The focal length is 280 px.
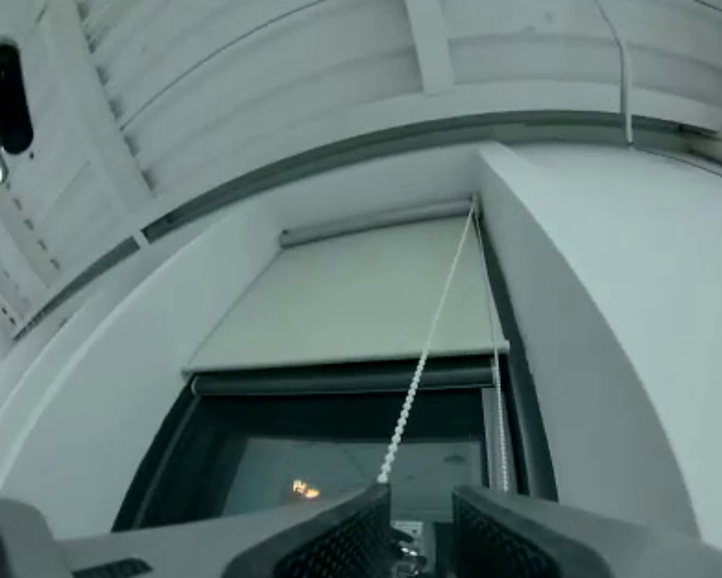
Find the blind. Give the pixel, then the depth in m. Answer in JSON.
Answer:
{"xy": [355, 303], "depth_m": 0.646}

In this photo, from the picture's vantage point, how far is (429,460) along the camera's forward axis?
1.154 feet

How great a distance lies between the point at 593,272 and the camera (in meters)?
0.193

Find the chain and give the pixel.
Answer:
(420, 368)

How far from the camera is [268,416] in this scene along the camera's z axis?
0.519 metres

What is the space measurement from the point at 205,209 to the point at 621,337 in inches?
71.19

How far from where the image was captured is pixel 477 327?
0.472 metres

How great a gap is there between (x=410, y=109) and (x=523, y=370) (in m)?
0.936

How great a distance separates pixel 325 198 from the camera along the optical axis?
3.461 ft

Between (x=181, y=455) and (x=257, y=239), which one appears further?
(x=257, y=239)

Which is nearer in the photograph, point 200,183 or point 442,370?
point 442,370

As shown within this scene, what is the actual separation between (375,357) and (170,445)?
50.6 centimetres

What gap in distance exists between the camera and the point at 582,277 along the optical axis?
19.0 centimetres

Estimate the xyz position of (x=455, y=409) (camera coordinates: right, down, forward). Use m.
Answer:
(0.151, 0.195, 0.407)

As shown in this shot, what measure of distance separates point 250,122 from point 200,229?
54.4cm

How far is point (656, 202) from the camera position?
14.89 inches

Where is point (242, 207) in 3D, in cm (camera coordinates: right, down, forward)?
(-41.8, -29.1, 98.3)

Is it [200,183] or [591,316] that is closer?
[591,316]

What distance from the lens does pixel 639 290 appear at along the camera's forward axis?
0.519 ft
